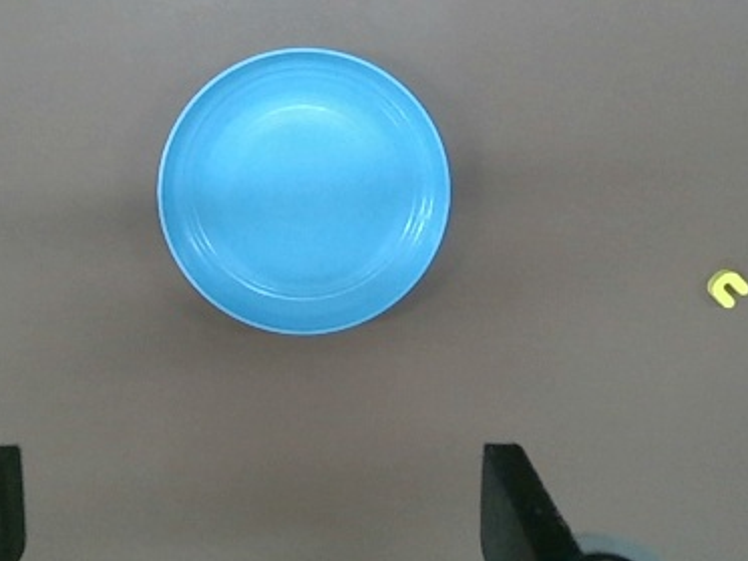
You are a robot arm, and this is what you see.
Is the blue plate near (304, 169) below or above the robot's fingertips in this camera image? Above
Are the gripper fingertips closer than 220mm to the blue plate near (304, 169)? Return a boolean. False
